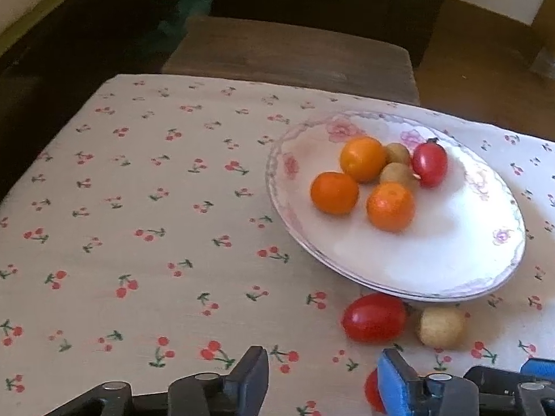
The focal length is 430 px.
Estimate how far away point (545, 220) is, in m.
0.348
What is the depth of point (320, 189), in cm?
27.9
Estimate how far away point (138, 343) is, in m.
0.214
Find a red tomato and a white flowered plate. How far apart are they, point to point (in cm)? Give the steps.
Red tomato: at (376, 318), depth ≈ 23.1 cm
White flowered plate: at (464, 243), depth ≈ 29.9 cm
Difference in the image plane ≈ 8.6 cm
Depth difference = 29.9 − 23.1 = 6.8 cm
Total distance = √(difference in the image plane² + depth difference²) = √(8.6² + 6.8²) = 11.0 cm
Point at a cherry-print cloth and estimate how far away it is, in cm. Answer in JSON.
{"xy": [139, 257], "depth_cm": 24.7}
